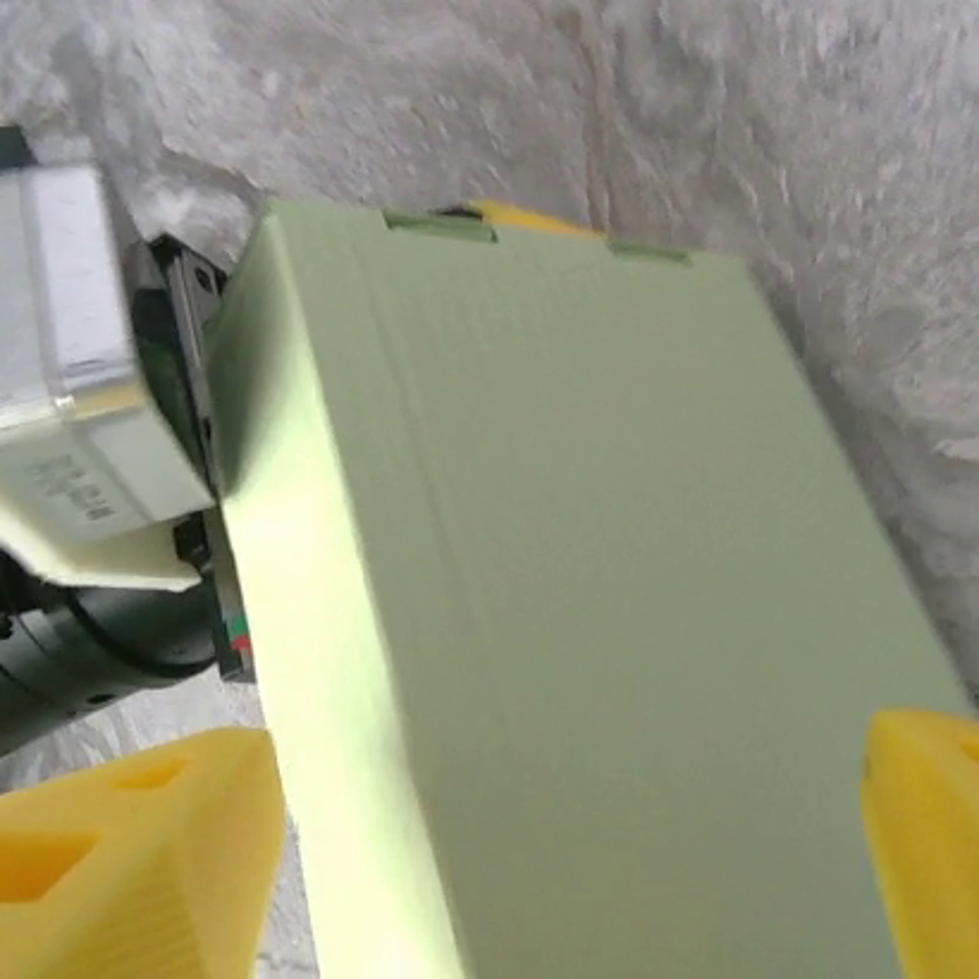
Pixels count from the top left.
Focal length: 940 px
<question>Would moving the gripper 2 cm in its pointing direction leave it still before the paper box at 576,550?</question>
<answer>Yes</answer>
